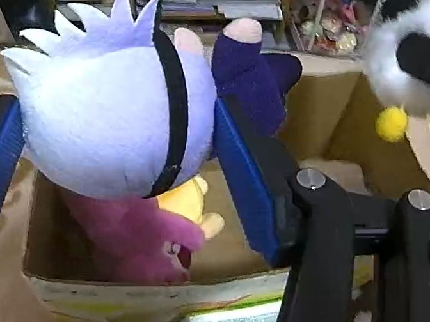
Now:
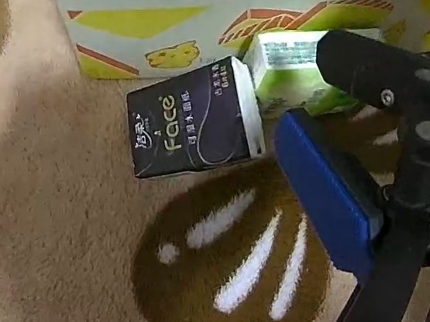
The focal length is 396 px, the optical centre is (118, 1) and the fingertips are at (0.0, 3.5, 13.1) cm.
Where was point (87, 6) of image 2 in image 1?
[57, 300]
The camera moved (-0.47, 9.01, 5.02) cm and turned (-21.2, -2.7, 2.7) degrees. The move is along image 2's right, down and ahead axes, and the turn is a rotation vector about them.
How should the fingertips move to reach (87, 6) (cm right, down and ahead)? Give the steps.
In image 1: (57, 300)
Lens distortion: too large to triangulate
Depth by eye ~ 16.7 cm
Right of the camera = (x - centre x) * depth / focal length = (87 - 118) * 16.7 / 396 = -1.3 cm
Down from the camera = (y - centre y) * depth / focal length = (6 - 1) * 16.7 / 396 = 0.2 cm
From the fingertips = (right, down, depth) - fingertips = (-1.3, 0.2, 16.7) - (0.0, 3.5, 13.1) = (-1.3, -3.3, 3.6) cm
Between the fingers? no
